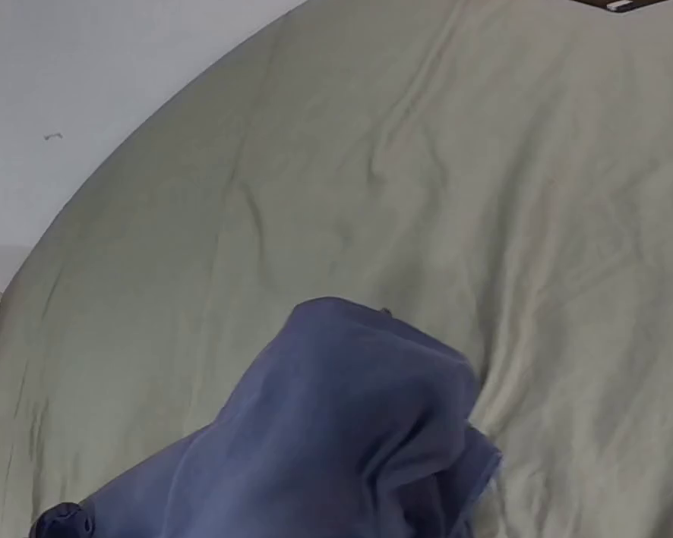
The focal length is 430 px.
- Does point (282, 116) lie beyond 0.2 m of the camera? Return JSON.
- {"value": true}
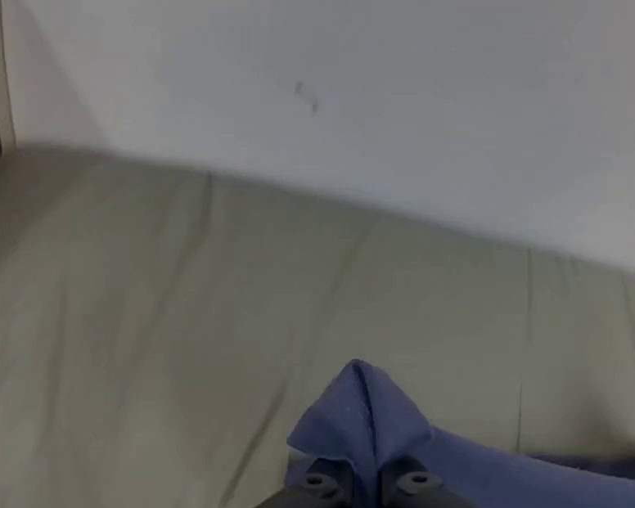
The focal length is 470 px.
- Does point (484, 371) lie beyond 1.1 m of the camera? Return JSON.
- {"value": false}
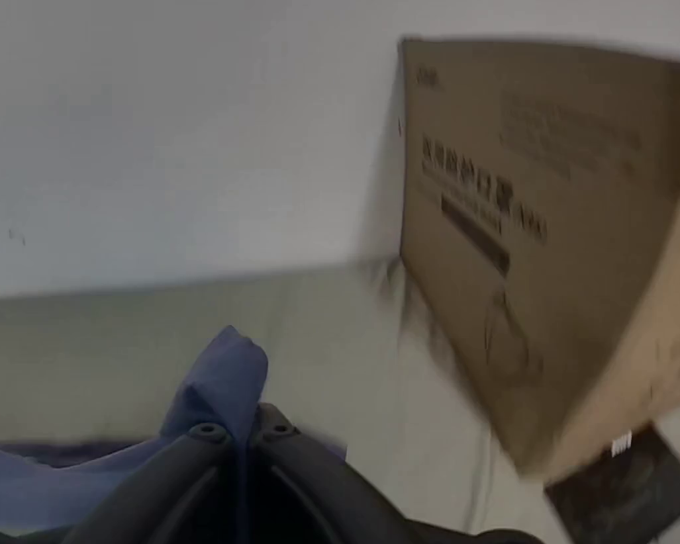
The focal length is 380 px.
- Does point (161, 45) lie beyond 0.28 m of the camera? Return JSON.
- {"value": true}
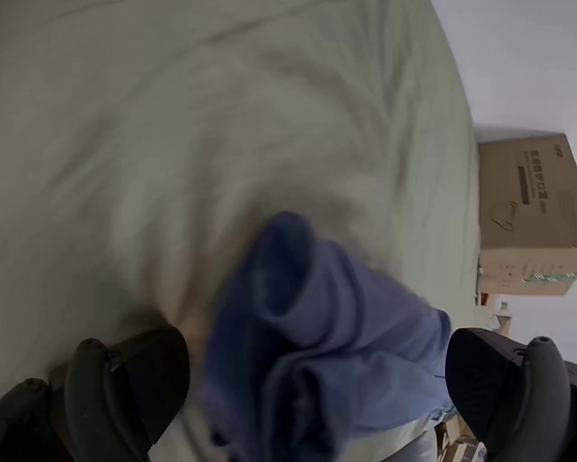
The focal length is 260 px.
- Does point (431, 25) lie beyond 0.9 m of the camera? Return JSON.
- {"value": false}
